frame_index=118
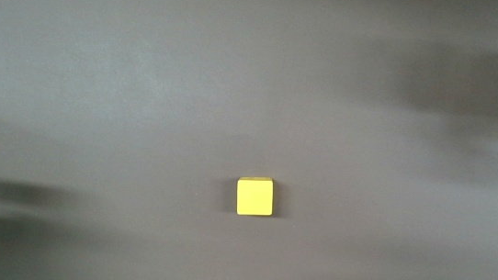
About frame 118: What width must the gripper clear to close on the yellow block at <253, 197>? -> Approximately 52 millimetres
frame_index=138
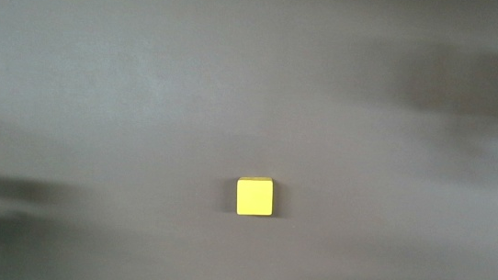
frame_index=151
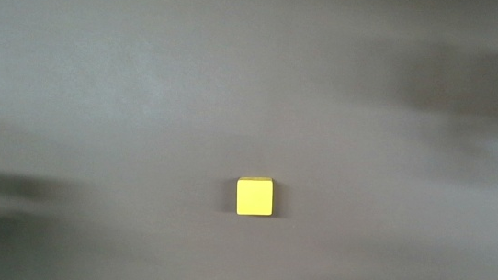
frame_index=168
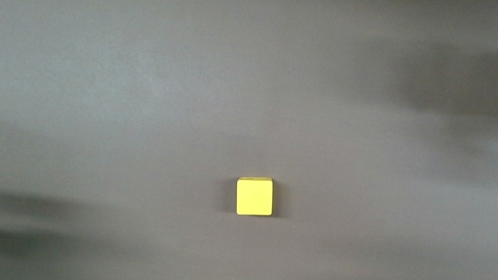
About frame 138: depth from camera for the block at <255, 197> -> Approximately 496 millimetres
